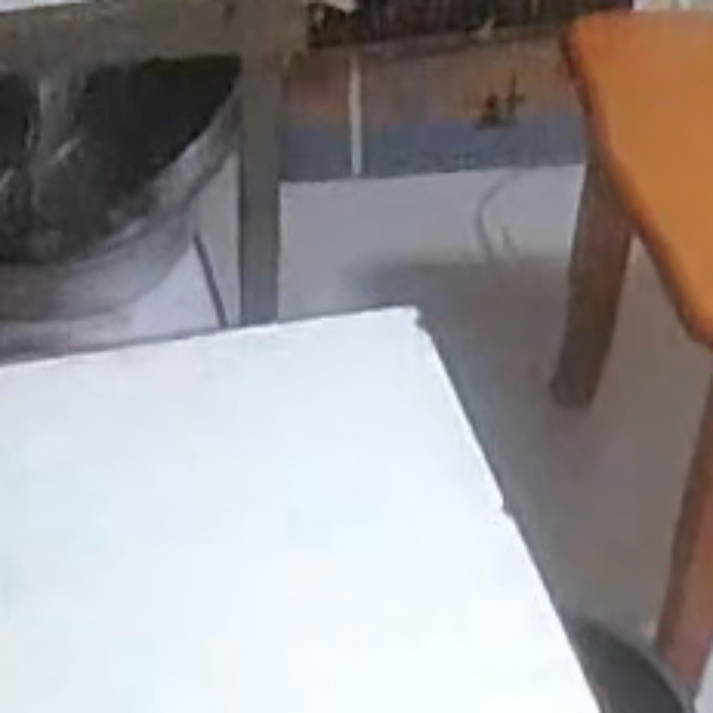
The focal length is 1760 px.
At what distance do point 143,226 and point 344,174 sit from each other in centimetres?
83.7

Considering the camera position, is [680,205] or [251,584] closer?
[251,584]

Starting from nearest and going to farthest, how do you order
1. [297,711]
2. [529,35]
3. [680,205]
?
[297,711]
[680,205]
[529,35]

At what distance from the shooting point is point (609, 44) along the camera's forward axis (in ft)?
5.391

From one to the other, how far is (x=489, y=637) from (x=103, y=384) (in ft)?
0.687

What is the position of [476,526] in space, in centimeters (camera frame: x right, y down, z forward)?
(5.0, 7.1, 74.4)

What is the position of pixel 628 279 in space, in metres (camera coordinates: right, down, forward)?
(0.261, -0.075, 1.712)

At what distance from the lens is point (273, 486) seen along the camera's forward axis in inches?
30.04

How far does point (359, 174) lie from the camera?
216.6cm

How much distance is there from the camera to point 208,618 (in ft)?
2.376

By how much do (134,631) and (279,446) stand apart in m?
0.108

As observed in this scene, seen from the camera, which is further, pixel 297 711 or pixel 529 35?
pixel 529 35

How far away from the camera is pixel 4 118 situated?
124.3cm

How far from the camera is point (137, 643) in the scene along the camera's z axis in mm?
718

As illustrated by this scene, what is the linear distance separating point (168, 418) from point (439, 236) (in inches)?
55.25

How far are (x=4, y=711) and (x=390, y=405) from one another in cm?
22.2

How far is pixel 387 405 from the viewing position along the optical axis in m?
0.792

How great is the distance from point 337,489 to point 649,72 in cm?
93.0

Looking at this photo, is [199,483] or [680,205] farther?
[680,205]

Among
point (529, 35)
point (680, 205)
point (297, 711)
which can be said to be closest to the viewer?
point (297, 711)

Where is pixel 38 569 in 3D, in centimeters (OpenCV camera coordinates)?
(-13.2, 8.8, 72.7)

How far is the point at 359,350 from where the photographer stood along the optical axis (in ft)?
2.655

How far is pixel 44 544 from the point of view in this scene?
0.734m
